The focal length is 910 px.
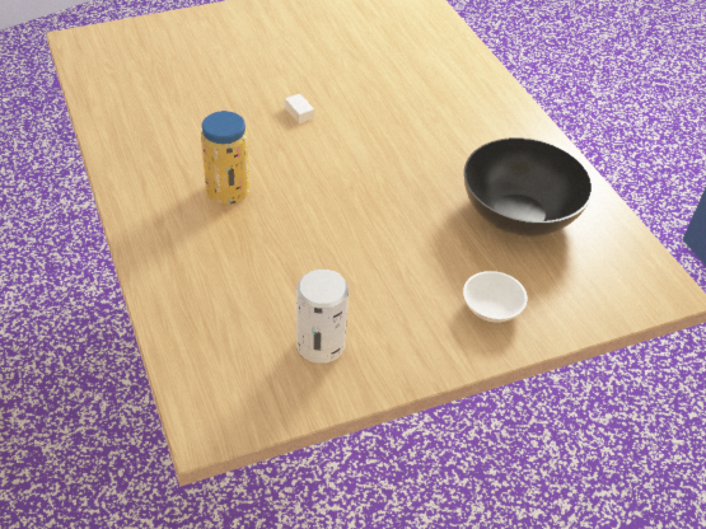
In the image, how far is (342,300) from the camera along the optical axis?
113.9 centimetres

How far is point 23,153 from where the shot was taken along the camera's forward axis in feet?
8.806

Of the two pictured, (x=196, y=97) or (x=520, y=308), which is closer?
(x=520, y=308)

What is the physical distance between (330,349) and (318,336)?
3.3 cm

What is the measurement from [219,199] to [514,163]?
1.557 feet

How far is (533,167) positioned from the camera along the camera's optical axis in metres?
1.467

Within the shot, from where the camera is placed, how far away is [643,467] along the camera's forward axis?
6.738ft

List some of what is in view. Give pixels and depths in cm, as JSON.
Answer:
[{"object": "block", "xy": [299, 108], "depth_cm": 156.1}, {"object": "bowl", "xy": [527, 186], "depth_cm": 146.9}, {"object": "can", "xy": [321, 316], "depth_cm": 114.1}]

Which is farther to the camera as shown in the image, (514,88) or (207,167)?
(514,88)

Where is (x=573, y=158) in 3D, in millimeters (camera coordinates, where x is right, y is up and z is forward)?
(341, 165, 1426)

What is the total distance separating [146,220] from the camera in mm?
1388

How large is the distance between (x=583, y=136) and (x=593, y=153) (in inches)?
3.18

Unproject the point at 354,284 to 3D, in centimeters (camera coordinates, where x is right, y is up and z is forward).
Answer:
(0.2, -2.9, 131.9)

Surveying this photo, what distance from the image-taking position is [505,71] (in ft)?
5.580

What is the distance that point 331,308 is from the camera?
1.134m

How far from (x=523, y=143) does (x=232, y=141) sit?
0.465 meters

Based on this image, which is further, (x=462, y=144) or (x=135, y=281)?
(x=462, y=144)

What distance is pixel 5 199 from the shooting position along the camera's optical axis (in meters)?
2.545
